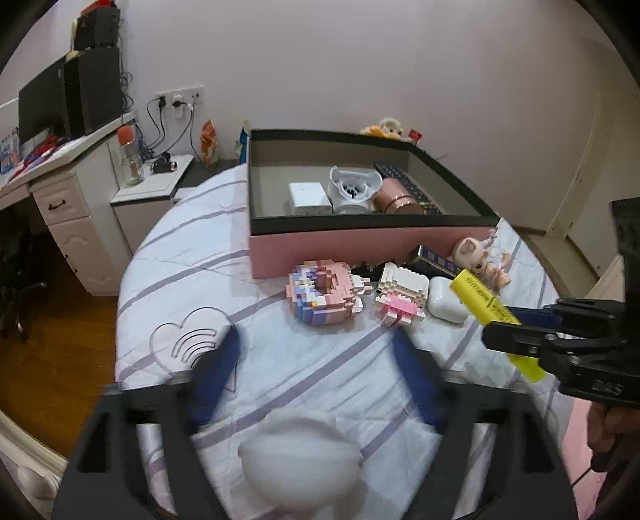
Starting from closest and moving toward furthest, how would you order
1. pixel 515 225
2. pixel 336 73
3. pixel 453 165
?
pixel 336 73 < pixel 453 165 < pixel 515 225

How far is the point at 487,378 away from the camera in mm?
148

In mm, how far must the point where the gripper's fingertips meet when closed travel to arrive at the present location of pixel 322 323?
42

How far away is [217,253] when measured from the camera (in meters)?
0.211

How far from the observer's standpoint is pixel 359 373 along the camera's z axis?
0.496ft

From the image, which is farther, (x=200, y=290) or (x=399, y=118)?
(x=399, y=118)

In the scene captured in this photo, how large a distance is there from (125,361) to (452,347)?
0.831ft

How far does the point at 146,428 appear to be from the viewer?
0.102 metres

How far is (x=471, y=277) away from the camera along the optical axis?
14.3cm

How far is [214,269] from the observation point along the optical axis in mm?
197

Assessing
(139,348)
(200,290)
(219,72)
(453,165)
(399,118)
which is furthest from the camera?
(453,165)

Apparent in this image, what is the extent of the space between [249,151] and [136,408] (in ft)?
0.867

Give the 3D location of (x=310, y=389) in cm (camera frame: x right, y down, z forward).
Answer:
(-0.2, 7.9, 14.0)

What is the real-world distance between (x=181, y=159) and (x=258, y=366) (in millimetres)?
1162

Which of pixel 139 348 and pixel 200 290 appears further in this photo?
pixel 200 290

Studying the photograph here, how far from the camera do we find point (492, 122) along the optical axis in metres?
1.069

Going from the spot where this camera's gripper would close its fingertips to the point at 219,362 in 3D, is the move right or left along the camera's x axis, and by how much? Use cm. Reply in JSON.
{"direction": "left", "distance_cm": 3.6}

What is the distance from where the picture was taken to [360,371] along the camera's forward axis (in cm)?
15.2

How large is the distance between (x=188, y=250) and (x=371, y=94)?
1.167 m

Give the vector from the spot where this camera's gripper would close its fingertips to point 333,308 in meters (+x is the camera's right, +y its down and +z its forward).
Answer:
(0.013, -0.004, 0.035)

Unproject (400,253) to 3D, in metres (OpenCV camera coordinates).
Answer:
(0.081, -0.010, 0.221)

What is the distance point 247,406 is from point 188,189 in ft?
3.081

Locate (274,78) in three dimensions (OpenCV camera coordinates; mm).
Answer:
(-175, -816, 856)

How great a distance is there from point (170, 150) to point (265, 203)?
3.529ft

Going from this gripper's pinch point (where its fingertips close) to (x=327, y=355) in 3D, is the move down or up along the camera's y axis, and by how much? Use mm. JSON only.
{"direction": "down", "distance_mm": 27}

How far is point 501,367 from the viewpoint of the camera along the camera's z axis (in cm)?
15.5

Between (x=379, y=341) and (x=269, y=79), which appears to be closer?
(x=379, y=341)
